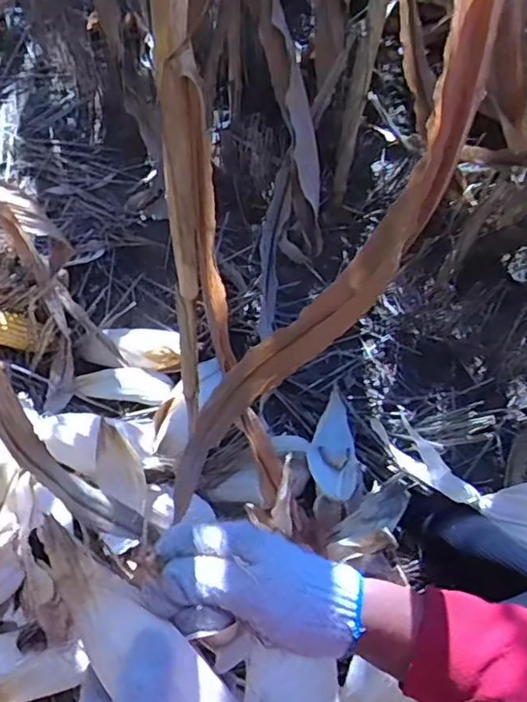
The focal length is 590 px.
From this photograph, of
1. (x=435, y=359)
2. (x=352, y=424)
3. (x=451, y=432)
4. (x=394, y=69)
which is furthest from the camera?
(x=394, y=69)

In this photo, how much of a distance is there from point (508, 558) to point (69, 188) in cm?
101.7

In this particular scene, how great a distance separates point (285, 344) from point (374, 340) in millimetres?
489

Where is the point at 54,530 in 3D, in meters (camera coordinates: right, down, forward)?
(-0.133, 0.115, 0.374)

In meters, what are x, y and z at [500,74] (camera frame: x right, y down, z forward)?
(0.380, -0.443, 0.940)

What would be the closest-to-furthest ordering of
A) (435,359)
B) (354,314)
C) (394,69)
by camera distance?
1. (354,314)
2. (435,359)
3. (394,69)

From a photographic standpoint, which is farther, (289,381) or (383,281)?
(289,381)

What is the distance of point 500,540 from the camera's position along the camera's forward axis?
23.81 inches

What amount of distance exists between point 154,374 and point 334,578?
639mm

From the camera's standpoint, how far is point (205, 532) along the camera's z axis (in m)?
0.373

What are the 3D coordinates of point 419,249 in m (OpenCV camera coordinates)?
(0.254, -0.164, 0.954)

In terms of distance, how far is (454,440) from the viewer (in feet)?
2.787

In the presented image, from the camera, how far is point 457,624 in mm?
360

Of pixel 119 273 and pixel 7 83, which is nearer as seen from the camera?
pixel 119 273

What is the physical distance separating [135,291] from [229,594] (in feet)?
2.575

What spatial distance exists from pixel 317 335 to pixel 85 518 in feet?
1.020

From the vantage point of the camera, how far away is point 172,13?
12.45 inches

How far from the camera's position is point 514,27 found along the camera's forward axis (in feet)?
2.774

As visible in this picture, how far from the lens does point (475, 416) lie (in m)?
0.830

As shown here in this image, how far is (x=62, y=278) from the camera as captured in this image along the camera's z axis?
0.958 meters

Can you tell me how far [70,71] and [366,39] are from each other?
0.729 meters

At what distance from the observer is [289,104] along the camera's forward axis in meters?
0.933

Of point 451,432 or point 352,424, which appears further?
point 352,424
